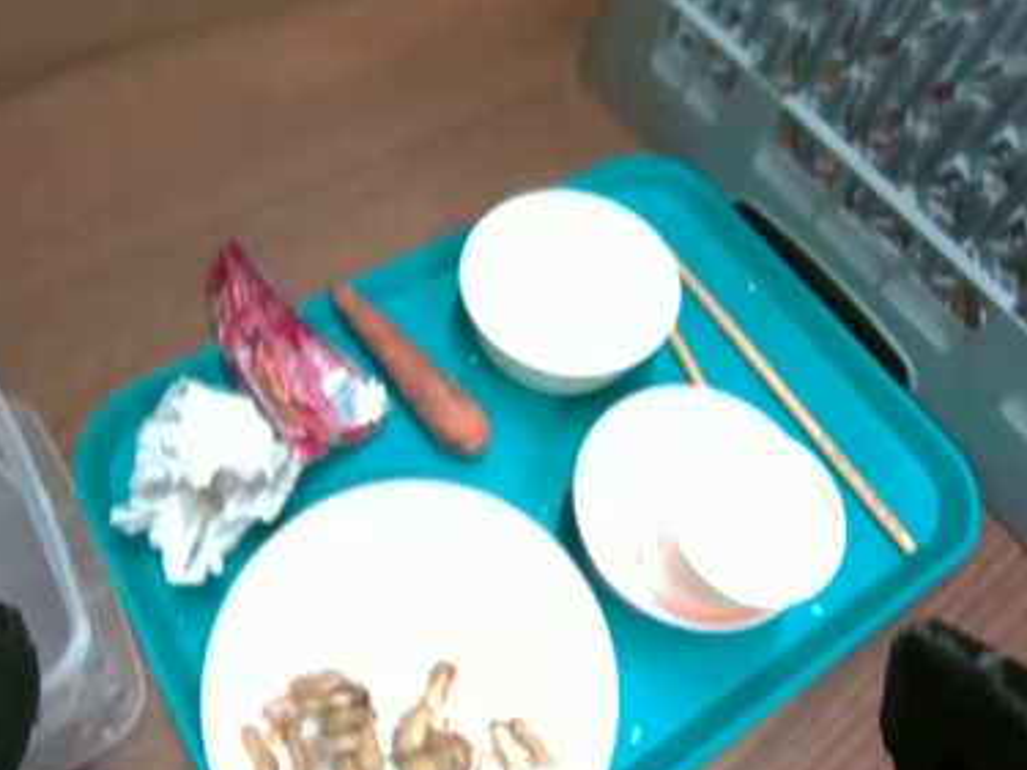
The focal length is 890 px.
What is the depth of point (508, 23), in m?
0.654
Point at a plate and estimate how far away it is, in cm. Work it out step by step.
Position in the image: (414, 576)
Endpoints: (209, 653), (612, 653)
Size in pixels = 612 - 209 = 403 px
Actual size ≈ 18.6 cm
Depth = focal length · actual size / size in pixels = 890 · 18.6 / 403 = 41.1 cm
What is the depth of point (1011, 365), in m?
0.440
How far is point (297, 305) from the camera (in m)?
0.522
